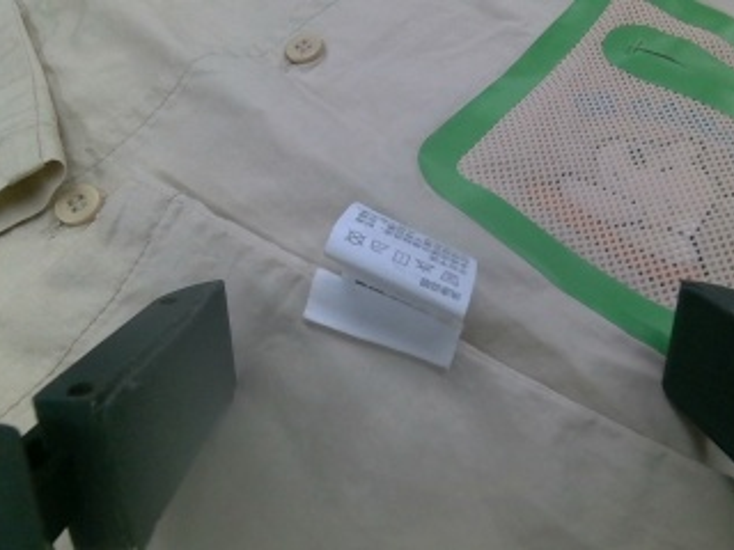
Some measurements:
[INFO] pixel (409, 498) range from camera (cm): 8.4
[INFO] range to pixel (487, 305) (cm): 9.8
[INFO] Euclidean distance pixel (409, 498) to pixel (19, 296) (cm): 9.0
[INFO] camera depth of pixel (512, 253) (cm): 10.4
